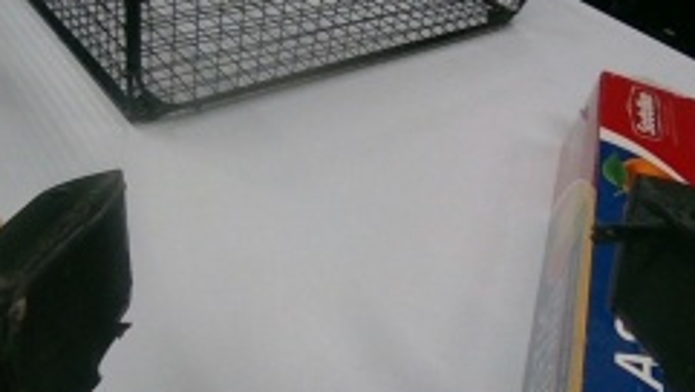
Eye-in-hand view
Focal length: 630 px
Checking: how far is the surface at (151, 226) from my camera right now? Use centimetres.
~26.7 cm
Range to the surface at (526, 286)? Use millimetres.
~286 mm
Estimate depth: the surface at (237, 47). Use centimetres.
~39.0 cm
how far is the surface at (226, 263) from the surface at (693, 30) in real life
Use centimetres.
~194.7 cm
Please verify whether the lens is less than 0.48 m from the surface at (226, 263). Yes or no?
Yes
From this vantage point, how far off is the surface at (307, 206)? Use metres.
~0.296 m
